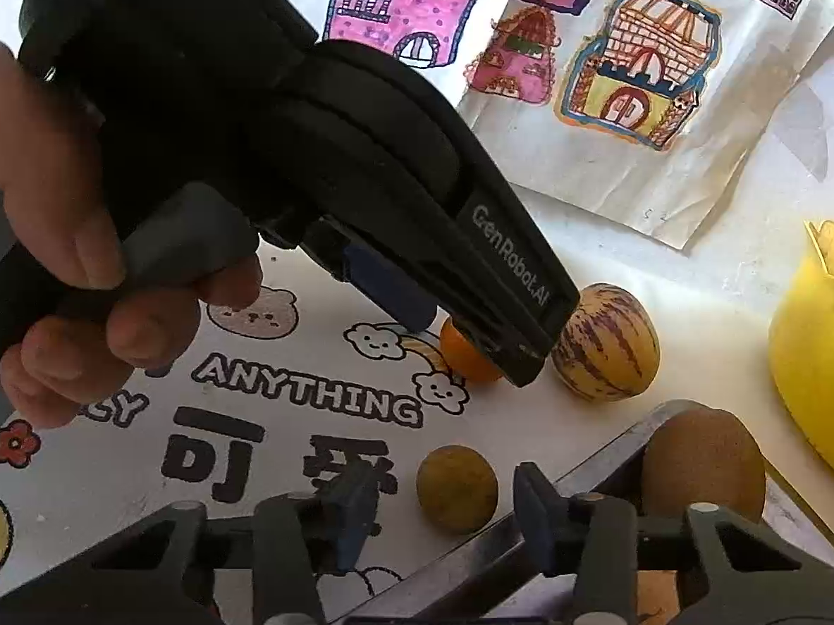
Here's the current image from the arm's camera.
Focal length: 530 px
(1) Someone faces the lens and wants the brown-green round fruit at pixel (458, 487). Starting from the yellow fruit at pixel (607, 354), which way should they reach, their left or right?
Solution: Right
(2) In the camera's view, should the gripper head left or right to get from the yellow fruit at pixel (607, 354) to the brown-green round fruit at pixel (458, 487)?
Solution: Left
